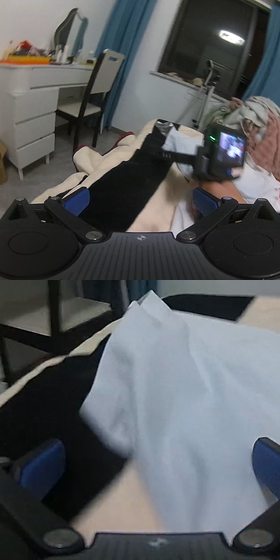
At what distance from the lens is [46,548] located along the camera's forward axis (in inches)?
2.39

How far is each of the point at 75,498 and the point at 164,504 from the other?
0.143ft

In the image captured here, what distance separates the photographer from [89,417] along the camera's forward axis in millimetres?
195

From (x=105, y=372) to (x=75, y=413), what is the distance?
0.031 meters

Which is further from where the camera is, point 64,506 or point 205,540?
point 64,506

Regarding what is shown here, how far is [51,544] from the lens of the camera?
0.202 ft

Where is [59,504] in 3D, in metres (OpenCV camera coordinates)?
(-0.039, 0.042, 0.157)

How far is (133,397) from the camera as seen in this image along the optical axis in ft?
0.605

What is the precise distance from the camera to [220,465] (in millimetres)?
168

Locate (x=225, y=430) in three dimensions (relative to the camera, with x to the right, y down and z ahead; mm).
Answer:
(48, 7, 185)

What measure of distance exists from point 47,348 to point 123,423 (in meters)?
0.977

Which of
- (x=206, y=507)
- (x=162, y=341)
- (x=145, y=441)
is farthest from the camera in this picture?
(x=162, y=341)

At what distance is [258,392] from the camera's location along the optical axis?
0.216m

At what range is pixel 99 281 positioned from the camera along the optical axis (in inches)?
62.75

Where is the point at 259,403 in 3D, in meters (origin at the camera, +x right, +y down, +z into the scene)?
(0.078, -0.009, 0.207)

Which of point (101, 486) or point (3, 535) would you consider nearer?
point (3, 535)

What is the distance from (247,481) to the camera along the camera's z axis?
0.519 feet

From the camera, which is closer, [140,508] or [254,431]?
[140,508]

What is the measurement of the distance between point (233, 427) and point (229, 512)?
5.8 cm

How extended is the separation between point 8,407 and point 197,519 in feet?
0.430

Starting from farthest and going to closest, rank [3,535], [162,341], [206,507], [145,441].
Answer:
[162,341]
[145,441]
[206,507]
[3,535]

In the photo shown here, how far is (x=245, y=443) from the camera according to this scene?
0.584ft

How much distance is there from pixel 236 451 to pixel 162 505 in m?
0.049
